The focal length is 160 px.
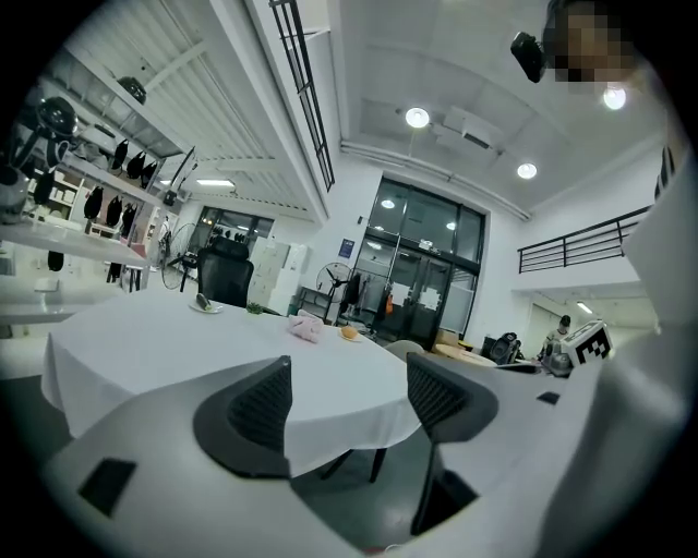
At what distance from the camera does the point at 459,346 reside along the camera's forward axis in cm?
326.2

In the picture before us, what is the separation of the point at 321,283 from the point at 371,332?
5.367 ft

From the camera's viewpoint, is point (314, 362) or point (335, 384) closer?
point (335, 384)

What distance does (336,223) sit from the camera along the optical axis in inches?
157.05

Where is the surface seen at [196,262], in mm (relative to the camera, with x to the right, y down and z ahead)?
(-1150, -119, 970)

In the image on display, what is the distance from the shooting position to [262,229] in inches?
170.76

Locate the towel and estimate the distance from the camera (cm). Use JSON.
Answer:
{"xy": [305, 326], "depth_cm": 66.2}

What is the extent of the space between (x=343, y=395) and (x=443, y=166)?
5.27m

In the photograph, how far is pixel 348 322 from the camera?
376.8 cm

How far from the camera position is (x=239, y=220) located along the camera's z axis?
14.405 feet

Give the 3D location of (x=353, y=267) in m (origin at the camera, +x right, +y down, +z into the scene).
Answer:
(0.103, -0.246, 3.894)

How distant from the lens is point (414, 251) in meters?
4.10

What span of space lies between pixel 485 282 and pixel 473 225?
73.45 inches

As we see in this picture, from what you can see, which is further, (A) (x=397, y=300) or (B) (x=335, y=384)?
(A) (x=397, y=300)

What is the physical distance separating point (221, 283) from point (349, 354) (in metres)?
1.17

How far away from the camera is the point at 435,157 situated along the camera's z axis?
3591 millimetres

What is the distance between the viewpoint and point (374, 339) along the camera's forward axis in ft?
11.58

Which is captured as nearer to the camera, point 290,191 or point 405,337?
point 290,191
